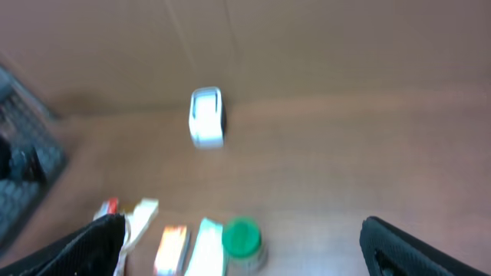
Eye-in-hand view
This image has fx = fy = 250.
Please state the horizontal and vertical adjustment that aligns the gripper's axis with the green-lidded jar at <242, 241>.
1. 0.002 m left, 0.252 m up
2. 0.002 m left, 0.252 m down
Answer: 2. 0.002 m left, 0.252 m down
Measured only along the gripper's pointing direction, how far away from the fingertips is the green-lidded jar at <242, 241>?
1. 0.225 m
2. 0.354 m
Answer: 1. 0.225 m
